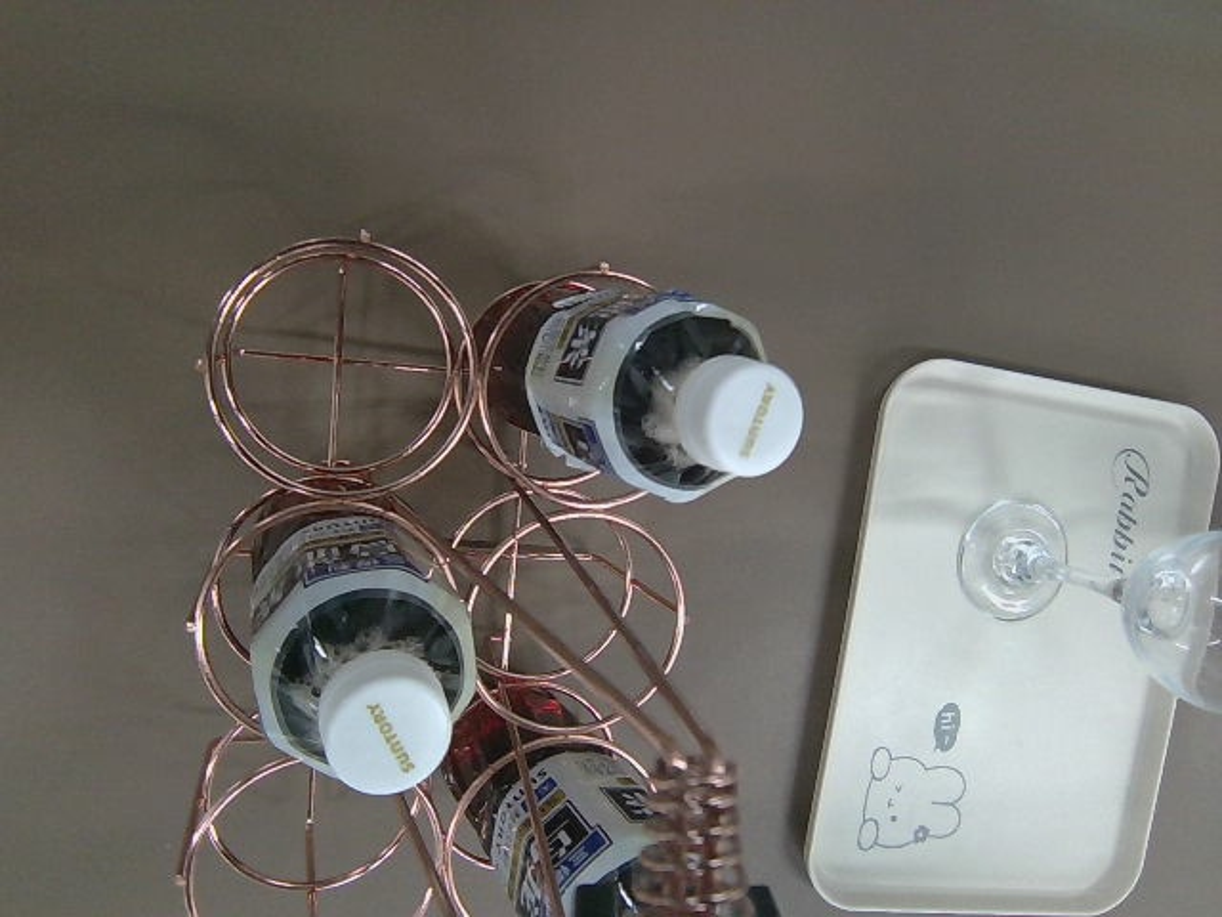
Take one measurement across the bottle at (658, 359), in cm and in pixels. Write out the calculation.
Actual size ≈ 6.3 cm
Edge pixels: (618, 476), (682, 292)
Size in the image = √((682 - 618)² + (476 - 292)²) = 195 px
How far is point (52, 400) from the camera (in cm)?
39.5
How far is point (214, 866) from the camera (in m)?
0.425
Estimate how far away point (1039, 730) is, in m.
0.520
